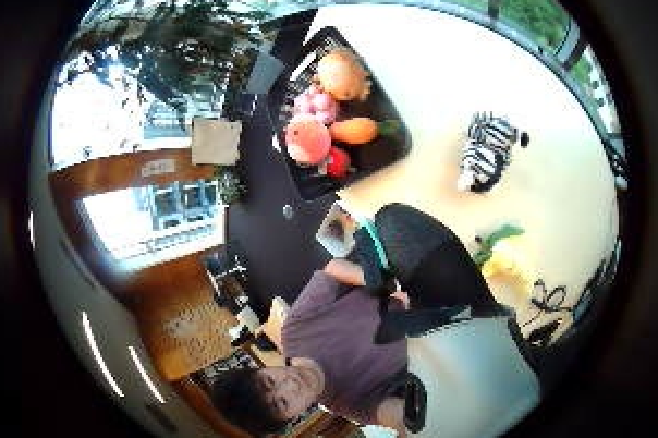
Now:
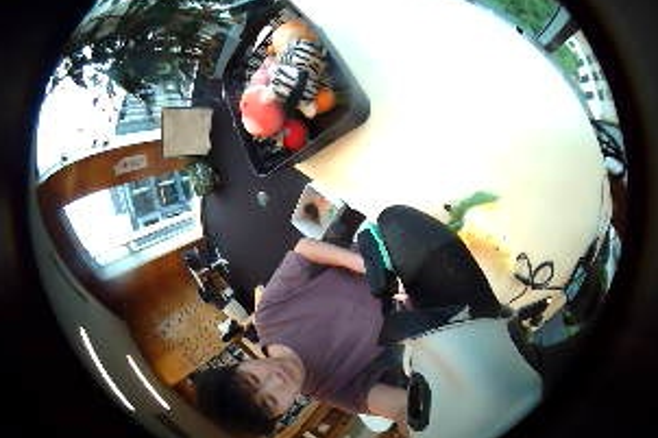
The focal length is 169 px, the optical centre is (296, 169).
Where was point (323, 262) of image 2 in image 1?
[350, 282]
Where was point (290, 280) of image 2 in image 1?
[319, 297]
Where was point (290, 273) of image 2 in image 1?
[319, 291]
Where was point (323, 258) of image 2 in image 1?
[350, 278]
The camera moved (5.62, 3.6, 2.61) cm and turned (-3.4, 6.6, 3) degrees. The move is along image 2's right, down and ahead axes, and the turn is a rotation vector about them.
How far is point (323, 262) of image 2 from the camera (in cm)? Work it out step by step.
In image 1: (350, 282)
Lens distortion: too large to triangulate
Estimated depth ≈ 49.6 cm
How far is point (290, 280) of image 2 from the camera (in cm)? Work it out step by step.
In image 1: (319, 297)
Lens distortion: too large to triangulate
Estimated depth ≈ 45.9 cm
